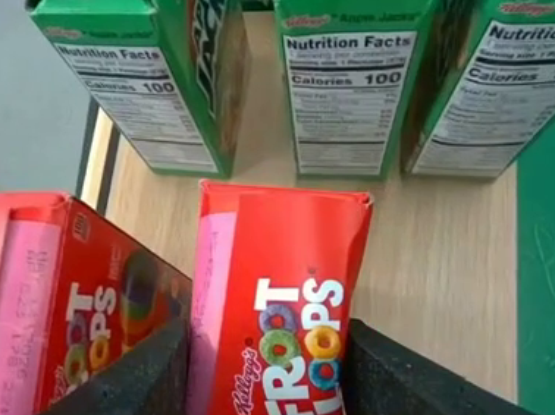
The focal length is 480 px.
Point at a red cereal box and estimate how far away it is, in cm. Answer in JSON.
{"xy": [282, 235], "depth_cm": 9.5}
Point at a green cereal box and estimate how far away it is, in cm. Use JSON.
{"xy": [151, 44], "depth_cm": 13.9}
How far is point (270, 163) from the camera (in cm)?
23.6
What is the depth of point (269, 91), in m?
0.246
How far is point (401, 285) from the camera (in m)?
0.210
